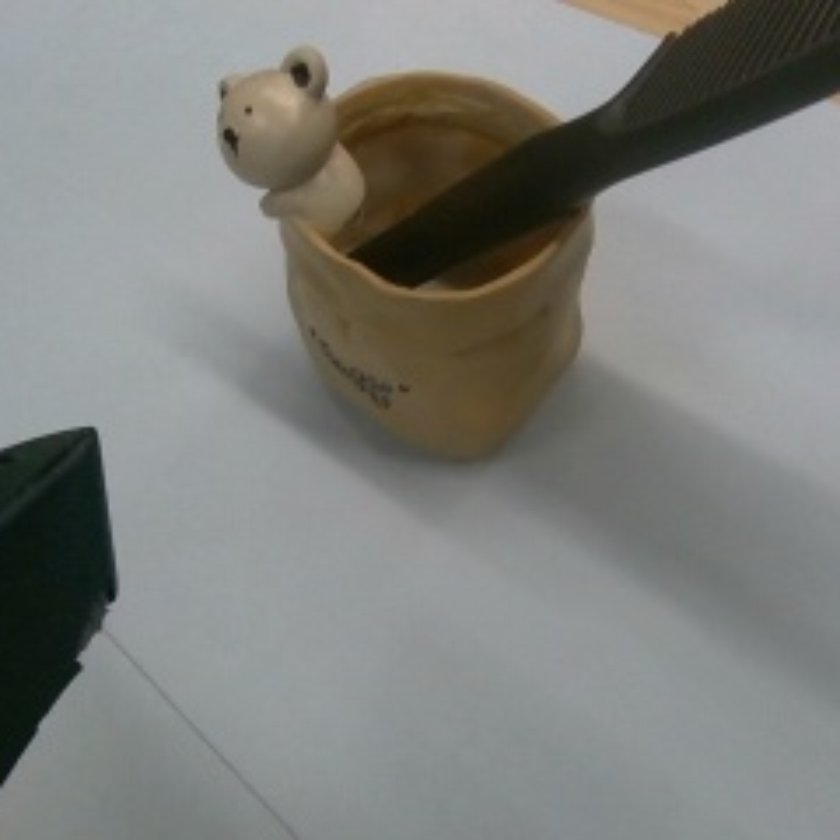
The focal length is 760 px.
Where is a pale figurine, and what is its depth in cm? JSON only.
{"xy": [281, 152], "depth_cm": 16.3}
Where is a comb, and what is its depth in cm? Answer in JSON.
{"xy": [768, 54], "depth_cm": 10.9}
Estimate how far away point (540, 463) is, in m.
0.221
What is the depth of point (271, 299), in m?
0.264
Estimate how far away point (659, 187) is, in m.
0.268
